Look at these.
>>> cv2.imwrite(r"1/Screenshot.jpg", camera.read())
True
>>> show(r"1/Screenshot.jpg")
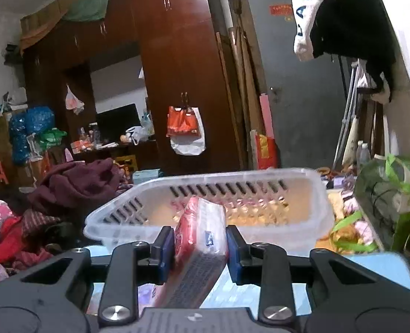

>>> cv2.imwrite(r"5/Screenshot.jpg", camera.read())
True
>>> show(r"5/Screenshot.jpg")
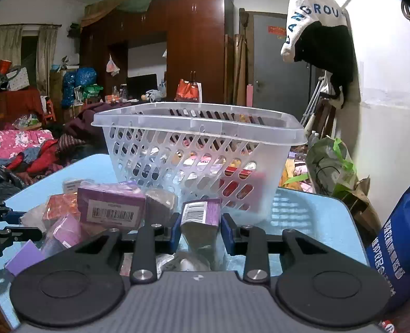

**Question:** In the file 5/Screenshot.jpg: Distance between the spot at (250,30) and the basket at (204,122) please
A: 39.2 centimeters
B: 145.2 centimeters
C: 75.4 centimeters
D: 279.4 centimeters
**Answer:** D

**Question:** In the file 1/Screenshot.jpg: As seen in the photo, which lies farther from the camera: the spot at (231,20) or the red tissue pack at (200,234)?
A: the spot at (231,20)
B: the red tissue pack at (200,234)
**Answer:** A

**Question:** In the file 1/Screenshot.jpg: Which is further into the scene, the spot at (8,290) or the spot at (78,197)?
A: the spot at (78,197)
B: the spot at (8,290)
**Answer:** A

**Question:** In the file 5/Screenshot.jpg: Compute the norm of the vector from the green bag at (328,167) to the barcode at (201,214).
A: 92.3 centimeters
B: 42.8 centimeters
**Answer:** A

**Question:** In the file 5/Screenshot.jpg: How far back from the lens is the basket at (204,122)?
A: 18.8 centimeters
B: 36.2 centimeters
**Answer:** A

